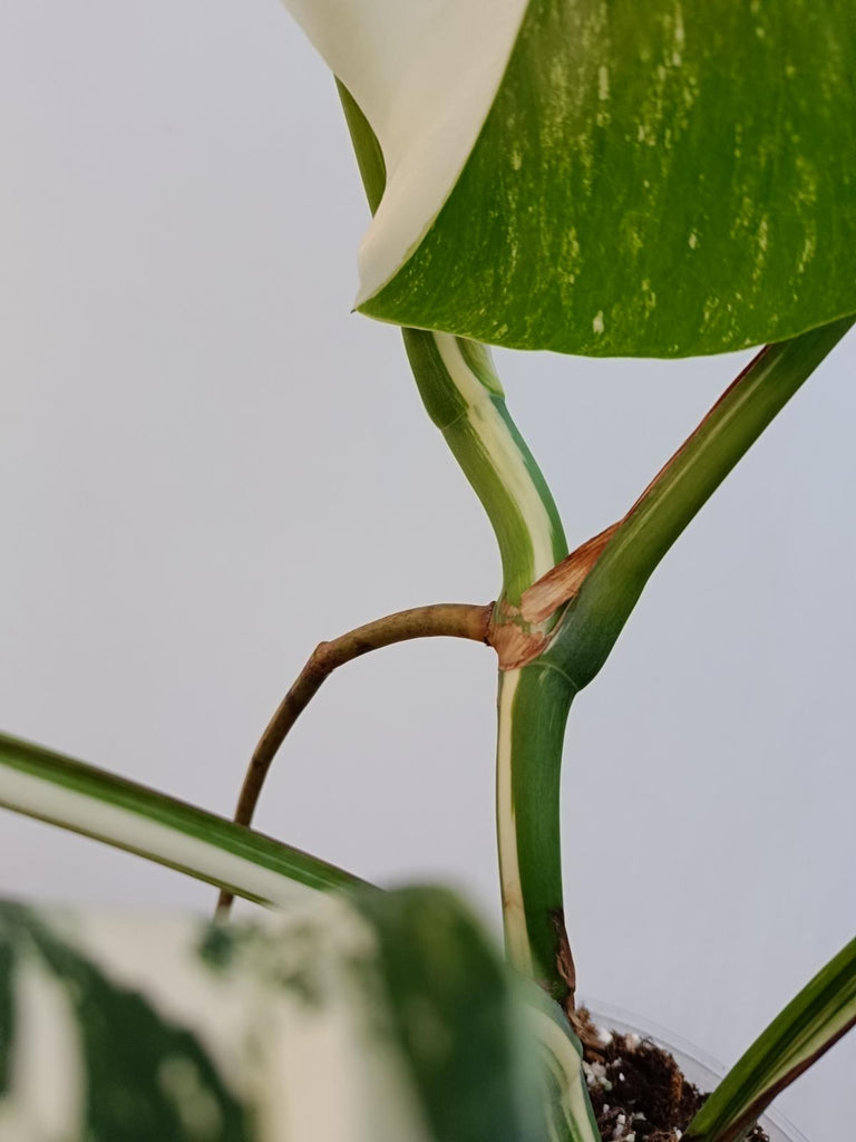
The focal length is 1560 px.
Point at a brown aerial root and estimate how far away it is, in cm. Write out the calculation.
Position in the image: (336, 658)
Edge pixels: (217, 905), (490, 603)
Span in pixels = sqrt((490 - 217)^2 + (905 - 603)^2) = 407 px
True span: about 9.1 cm
Depth = focal length * true span / span in pixels = 1560 * 9.1 / 407 = 34.9 cm
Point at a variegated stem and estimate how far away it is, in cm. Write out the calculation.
Position in the image: (524, 558)
Edge pixels: (346, 92), (565, 996)
Span in pixels = sqrt((565 - 346)^2 + (996 - 92)^2) = 930 px
True span: about 17.9 cm
Depth = focal length * true span / span in pixels = 1560 * 17.9 / 930 = 30.0 cm
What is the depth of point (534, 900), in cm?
26.8
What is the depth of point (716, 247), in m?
0.234
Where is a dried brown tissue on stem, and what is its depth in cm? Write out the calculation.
Position in the image: (582, 562)
Edge pixels: (501, 665), (767, 347)
Span in pixels = sqrt((767 - 501)^2 + (665 - 347)^2) = 415 px
True span: about 7.7 cm
Depth = focal length * true span / span in pixels = 1560 * 7.7 / 415 = 28.9 cm
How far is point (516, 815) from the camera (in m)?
0.271
